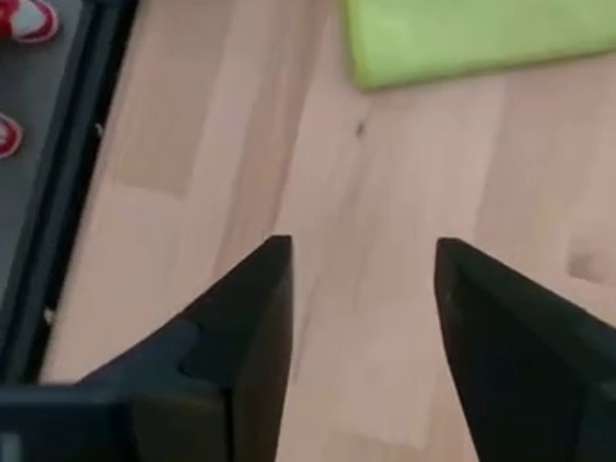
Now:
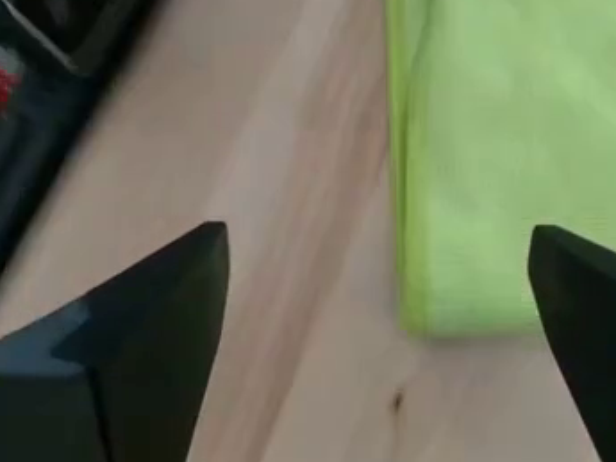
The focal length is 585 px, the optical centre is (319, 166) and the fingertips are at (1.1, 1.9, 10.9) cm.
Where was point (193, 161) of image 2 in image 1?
[213, 12]
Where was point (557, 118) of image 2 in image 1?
out of view
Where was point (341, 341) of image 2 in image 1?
[323, 102]
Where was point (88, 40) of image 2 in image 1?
out of view
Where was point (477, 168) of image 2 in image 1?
out of view
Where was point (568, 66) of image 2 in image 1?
out of view
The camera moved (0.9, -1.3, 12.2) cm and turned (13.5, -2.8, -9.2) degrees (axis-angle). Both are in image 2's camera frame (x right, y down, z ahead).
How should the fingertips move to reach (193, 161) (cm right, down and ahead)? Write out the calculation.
In image 1: (213, 12)
Lens distortion: small
Without the rotation = (213, 12) rotated by (-13.5, 2.8, 9.2) degrees = (260, 141)
Disparity in x = 260 − 193 = 67 px
Pixels from centre = 260 − 319 = -59 px
Depth = (focal length × move right − pixels from centre × move ahead) ÷ disparity = (585 × 0.9 − (-59) × 12.2) ÷ 67 = (526.5 − (-719.8)) ÷ 67 = 1246.3 ÷ 67 = 18.6 cm
Right of the camera = (x − centre x) × depth ÷ focal length = (193 − 319) × 18.6 ÷ 585 = -4.0 cm
Down from the camera = (y − centre y) × depth ÷ focal length = (161 − 166) × 18.6 ÷ 585 = -0.2 cm
From the fingertips = (right, down, depth) − fingertips = (-4.0, -0.2, 18.6) − (1.1, 1.9, 10.9) = (-5.1, -2.1, 7.7) cm
If I closed now, would that point be between the fingertips? no
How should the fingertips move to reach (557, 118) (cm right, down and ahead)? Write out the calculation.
In image 1: out of view, so can't triangulate
Depth ≈ 18.8 cm
Right of the camera = (x − centre x) × depth ÷ focal length = (557 − 319) × 18.8 ÷ 585 = 7.6 cm
Down from the camera = (y − centre y) × depth ÷ focal length = (118 − 166) × 18.8 ÷ 585 = -1.5 cm
From the fingertips = (right, down, depth) − fingertips = (7.6, -1.5, 18.8) − (1.1, 1.9, 10.9) = (6.5, -3.4, 7.9) cm
If I closed now, would that point be between the fingertips? no
